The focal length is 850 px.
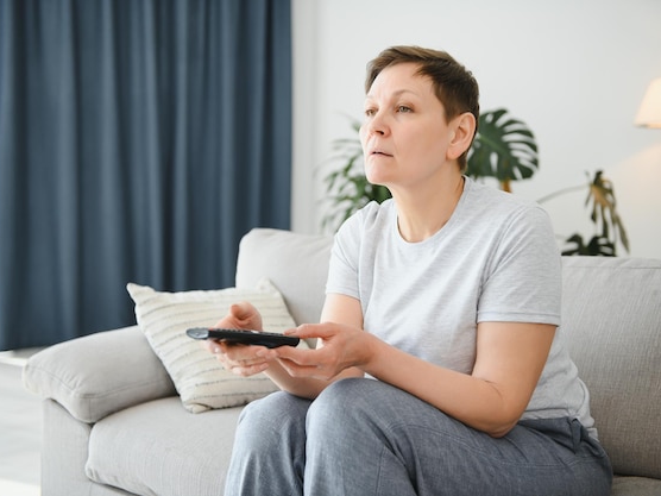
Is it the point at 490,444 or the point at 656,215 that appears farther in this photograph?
the point at 656,215

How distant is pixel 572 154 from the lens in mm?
3973

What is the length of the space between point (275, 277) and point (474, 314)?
1.01 m

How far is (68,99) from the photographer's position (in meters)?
4.24

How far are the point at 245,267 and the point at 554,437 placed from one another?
124cm

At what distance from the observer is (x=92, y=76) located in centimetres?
439

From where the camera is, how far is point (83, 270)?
4.44 m

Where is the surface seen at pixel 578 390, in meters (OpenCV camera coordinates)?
(0.42, 0.24, 1.45)

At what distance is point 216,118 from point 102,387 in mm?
3025

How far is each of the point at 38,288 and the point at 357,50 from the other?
209cm

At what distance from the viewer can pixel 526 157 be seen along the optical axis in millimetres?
3883

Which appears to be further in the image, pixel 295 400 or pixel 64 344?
pixel 64 344

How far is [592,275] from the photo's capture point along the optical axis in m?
1.79

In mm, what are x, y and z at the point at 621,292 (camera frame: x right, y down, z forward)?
(587, 89, 1718)

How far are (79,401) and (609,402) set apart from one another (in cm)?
115

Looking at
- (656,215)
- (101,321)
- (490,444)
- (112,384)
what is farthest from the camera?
(101,321)

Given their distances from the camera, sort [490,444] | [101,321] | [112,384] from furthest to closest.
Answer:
[101,321], [112,384], [490,444]

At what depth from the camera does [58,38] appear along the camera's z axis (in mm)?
4254

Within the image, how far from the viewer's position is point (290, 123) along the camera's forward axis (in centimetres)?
492

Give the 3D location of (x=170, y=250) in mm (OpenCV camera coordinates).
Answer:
(-891, 13, 4758)

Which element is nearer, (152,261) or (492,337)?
(492,337)

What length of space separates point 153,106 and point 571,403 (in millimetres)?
3513

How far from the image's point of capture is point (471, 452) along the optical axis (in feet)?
4.06
